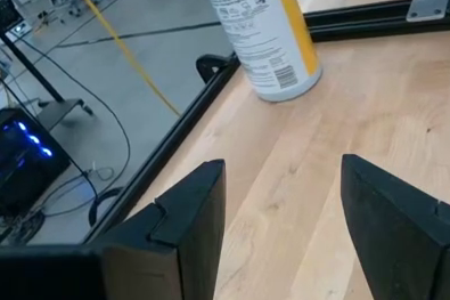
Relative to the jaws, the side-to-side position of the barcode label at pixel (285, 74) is 4.0 centimeters right.
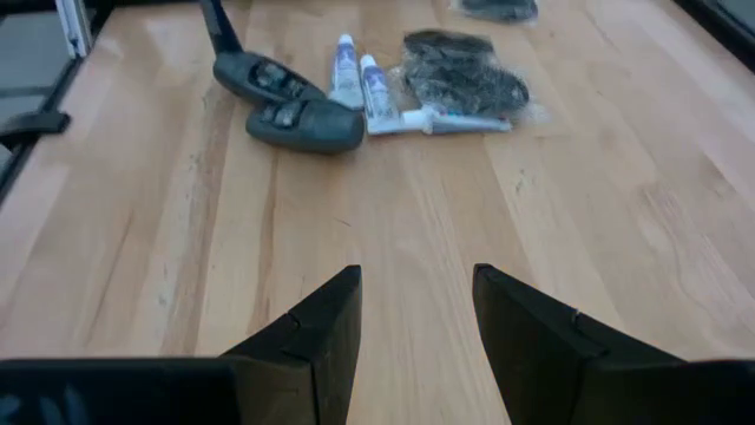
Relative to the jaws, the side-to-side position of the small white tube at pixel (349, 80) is 4.1 centimeters left.
